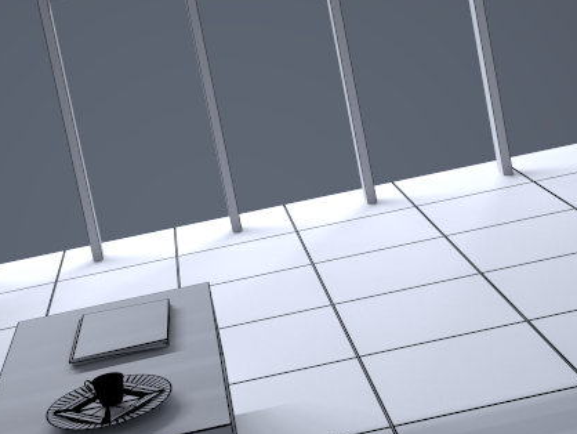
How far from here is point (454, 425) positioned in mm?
3665

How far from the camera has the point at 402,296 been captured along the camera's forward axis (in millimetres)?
4838

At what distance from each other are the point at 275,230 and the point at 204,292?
216cm

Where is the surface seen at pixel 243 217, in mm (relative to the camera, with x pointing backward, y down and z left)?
(-6535, 0, 241)

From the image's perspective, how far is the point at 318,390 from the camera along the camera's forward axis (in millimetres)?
4094

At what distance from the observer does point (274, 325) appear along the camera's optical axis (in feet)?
15.7

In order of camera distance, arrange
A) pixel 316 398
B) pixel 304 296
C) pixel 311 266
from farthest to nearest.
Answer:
1. pixel 311 266
2. pixel 304 296
3. pixel 316 398

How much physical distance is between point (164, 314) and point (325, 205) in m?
2.76

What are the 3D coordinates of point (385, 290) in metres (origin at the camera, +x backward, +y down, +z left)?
(-4.94, 0.29, -0.38)

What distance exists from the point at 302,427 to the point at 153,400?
2.66 ft

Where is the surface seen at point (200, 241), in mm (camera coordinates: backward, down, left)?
(-6225, 119, 447)

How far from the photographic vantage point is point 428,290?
191 inches

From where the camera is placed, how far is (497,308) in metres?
4.52

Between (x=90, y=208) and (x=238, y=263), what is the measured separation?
93 cm

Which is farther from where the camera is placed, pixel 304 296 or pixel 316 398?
pixel 304 296

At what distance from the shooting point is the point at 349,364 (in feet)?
14.0

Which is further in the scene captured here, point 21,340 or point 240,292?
point 240,292

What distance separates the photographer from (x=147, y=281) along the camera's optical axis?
18.7 ft

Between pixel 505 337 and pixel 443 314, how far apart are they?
37cm

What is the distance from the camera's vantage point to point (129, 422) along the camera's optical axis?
3092 millimetres

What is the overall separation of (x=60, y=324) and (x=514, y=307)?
1.64 m

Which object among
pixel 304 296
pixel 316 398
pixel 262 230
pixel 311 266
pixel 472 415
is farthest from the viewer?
pixel 262 230
